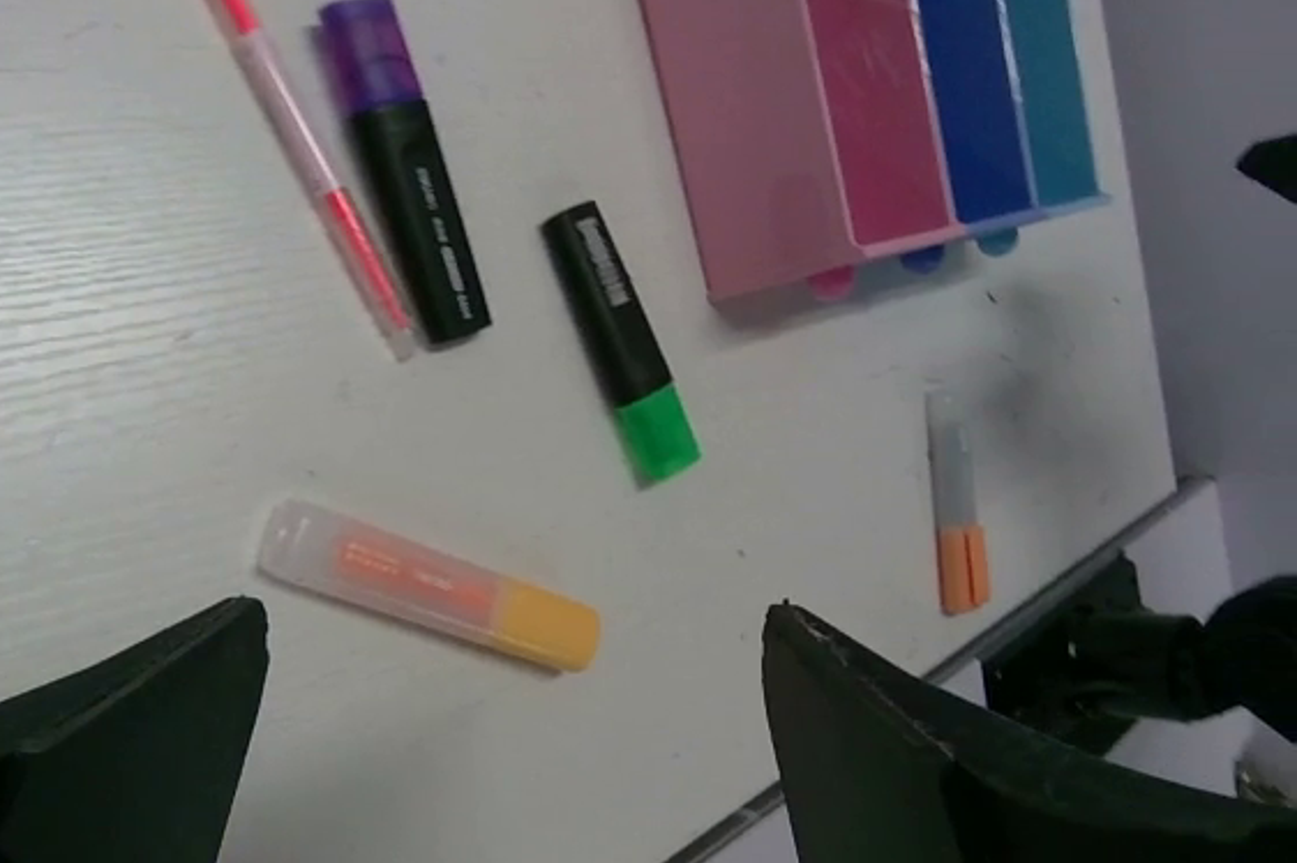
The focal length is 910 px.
<question>Before I do anything, I need to know how wide the green marker at (621, 340) is. Answer in inches.</question>
<answer>1.0 inches</answer>
<question>need width of the orange marker at (432, 587)
Answer in inches.</question>
<answer>0.9 inches</answer>
<question>Estimate, in the real 3D scene, the distance from the thin pink pen at (305, 155) to the purple marker at (405, 167). Answer in inches.</question>
<answer>1.2 inches</answer>
